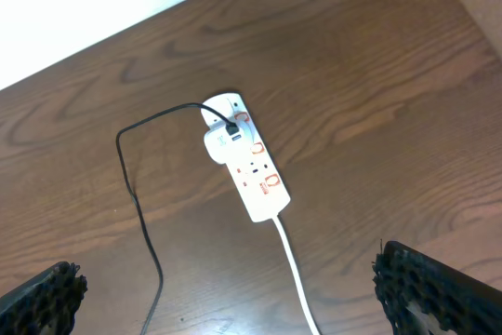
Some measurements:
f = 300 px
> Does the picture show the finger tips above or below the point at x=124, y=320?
above
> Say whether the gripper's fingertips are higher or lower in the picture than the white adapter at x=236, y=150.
lower
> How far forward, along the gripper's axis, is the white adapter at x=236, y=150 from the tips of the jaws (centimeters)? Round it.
34 centimeters
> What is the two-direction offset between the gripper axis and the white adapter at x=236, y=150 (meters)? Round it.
right 0.03 meters, down 0.09 meters
